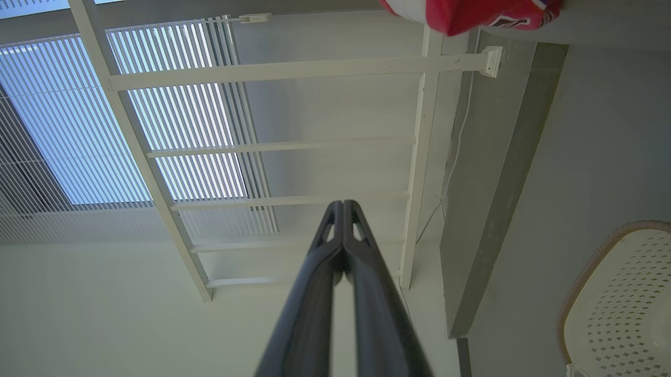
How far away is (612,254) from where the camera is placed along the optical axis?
330 mm

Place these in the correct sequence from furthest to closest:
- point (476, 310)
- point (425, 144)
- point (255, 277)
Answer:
point (255, 277), point (476, 310), point (425, 144)

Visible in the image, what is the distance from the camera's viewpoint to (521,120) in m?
0.59

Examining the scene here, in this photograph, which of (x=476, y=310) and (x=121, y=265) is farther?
(x=121, y=265)

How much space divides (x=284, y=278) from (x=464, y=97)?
0.97 metres

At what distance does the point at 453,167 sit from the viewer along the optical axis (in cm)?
88.6

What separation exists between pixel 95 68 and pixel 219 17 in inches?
13.56

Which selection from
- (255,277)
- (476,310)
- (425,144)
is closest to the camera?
(425,144)

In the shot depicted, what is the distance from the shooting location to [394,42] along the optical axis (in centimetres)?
85.4

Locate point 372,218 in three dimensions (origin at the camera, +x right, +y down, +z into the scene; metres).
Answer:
(0.174, 0.146, 1.182)

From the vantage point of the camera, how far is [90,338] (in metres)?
1.03

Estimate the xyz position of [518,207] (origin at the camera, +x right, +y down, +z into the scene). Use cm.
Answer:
(50.9, 5.8, 70.0)

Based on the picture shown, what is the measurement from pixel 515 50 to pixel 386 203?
72.2 centimetres

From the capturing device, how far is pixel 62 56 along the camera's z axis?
32.87 inches

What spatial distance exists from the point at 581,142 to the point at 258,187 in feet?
3.11

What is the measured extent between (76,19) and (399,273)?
4.138 feet

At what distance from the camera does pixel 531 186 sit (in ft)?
2.12

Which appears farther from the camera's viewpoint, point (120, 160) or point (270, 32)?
point (120, 160)

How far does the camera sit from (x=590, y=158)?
48.3 cm

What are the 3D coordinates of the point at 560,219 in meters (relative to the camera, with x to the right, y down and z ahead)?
(0.509, 0.075, 0.562)

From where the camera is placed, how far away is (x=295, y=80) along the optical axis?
0.90 metres

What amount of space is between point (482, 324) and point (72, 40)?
1.74 meters

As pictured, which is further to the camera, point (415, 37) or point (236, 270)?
point (236, 270)
